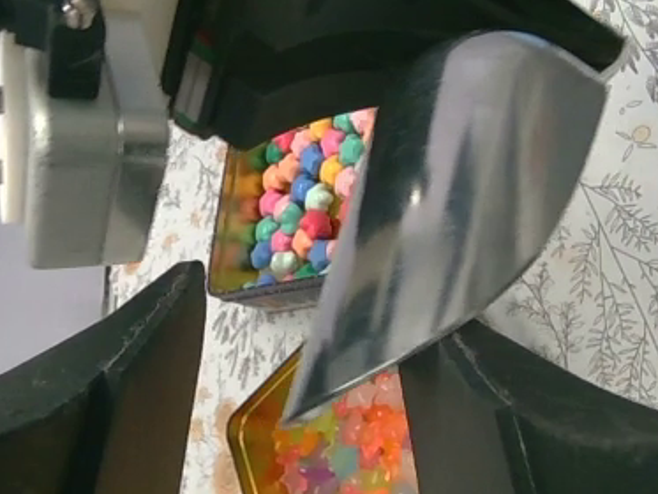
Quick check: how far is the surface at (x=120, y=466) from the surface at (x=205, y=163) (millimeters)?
605 millimeters
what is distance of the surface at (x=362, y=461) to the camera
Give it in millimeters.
414 millimeters
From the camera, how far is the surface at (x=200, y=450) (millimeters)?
550 millimeters
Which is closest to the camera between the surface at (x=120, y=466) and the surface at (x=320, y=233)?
The surface at (x=120, y=466)
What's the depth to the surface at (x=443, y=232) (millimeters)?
128 millimeters
